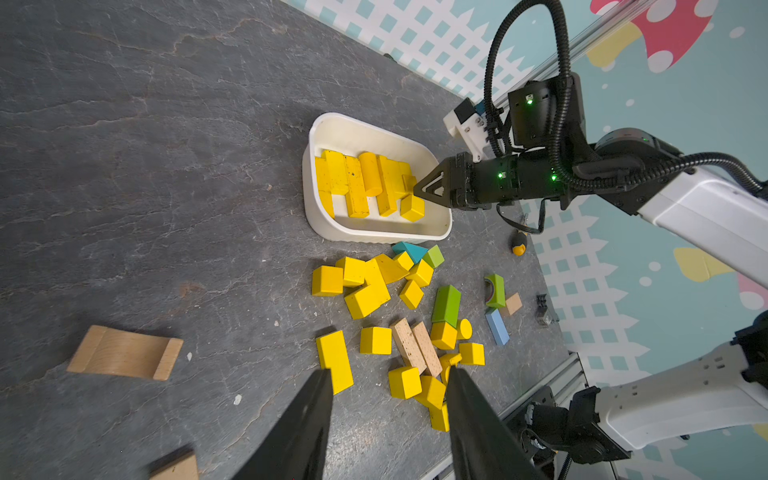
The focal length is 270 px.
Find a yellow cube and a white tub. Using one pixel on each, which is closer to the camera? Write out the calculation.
Yellow cube: pixel (374, 335), depth ≈ 33.5 cm
White tub: pixel (342, 134), depth ≈ 39.3 cm
Comparison: 33.5 < 39.3
Closer to the camera: yellow cube
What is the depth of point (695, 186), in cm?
23.3
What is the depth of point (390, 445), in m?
0.333
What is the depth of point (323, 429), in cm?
8.5
